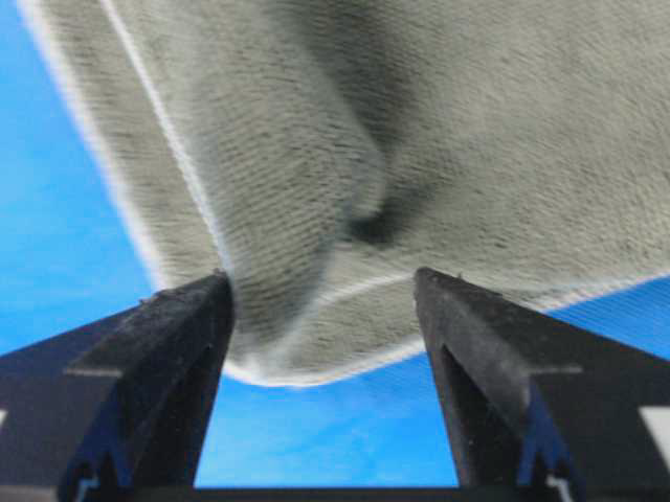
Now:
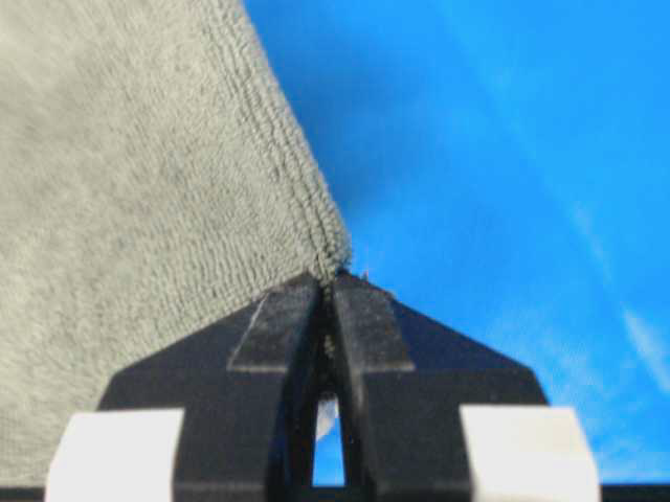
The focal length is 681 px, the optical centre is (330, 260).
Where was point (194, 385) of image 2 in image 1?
on the gripper
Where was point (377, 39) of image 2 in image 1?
out of view
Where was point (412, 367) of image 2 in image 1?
on the gripper
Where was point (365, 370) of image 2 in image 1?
on the gripper
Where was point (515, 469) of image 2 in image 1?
on the gripper
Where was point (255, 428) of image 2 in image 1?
on the gripper
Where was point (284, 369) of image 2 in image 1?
on the gripper
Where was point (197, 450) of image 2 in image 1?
on the gripper
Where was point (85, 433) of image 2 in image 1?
moved
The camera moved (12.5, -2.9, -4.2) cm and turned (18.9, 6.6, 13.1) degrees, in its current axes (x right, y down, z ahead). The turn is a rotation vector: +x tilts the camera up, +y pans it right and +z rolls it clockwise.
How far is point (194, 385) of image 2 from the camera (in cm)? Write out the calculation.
Match in image 1: it moves with the camera, so can't triangulate
Estimated depth ≈ 8.6 cm
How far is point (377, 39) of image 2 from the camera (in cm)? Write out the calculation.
Match in image 1: out of view, so can't triangulate
Estimated depth ≈ 23.7 cm
